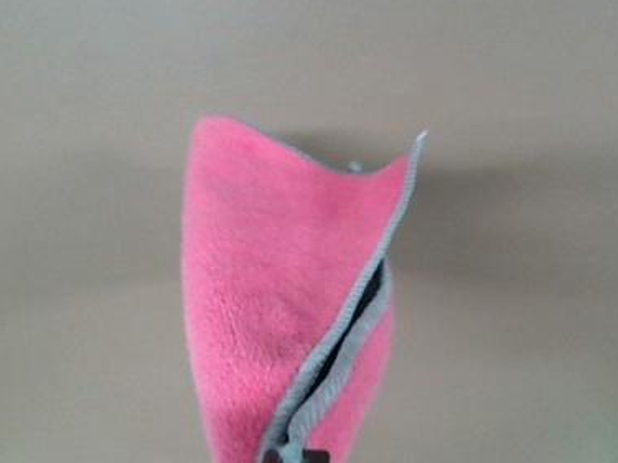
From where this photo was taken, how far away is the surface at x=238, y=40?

about 18.8 in

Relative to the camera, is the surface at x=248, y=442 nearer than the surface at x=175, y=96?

yes

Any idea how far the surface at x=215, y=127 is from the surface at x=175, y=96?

about 1.5 in

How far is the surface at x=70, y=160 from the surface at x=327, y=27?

about 8.8 in

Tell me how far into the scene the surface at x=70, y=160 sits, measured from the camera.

about 20.0 in

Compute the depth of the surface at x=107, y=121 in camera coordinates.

about 19.6 in

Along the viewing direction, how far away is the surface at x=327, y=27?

about 18.7 in

